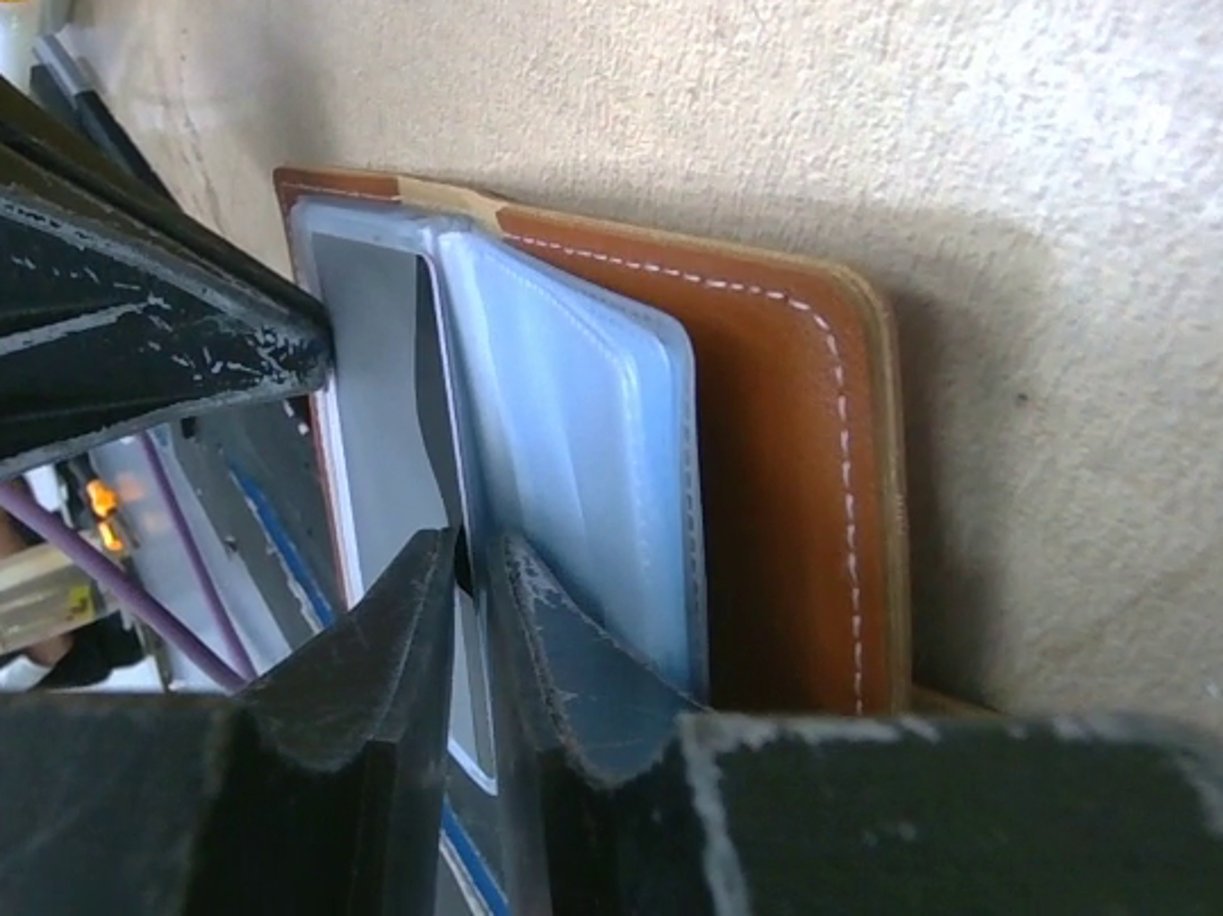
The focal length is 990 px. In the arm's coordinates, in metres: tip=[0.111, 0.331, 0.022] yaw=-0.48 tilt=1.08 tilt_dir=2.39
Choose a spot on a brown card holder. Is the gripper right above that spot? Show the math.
Brown card holder: pixel (789, 330)
Going straight down, the gripper lands at: (536, 531)
Gap right in the image ≈ 0.046 m
Gap up in the image ≈ 0.060 m
Image right, in the arm's axes = (cos(yaw), sin(yaw)) = (cos(-0.48), sin(-0.48)) = (0.887, -0.462)
Image up, in the arm's axes = (-sin(yaw), cos(yaw)) = (0.462, 0.887)
Move = gap right × image right + gap up × image up = 0.046 × (0.887, -0.462) + 0.060 × (0.462, 0.887) = (0.069, 0.032) m
New position = tip + move = (0.111, 0.331) + (0.069, 0.032) = (0.180, 0.363) m
Length of the move = √(0.069² + 0.032²) = 0.076 m
Lined up (within 0.02 m)? 0.076 ≥ 0.02, so no
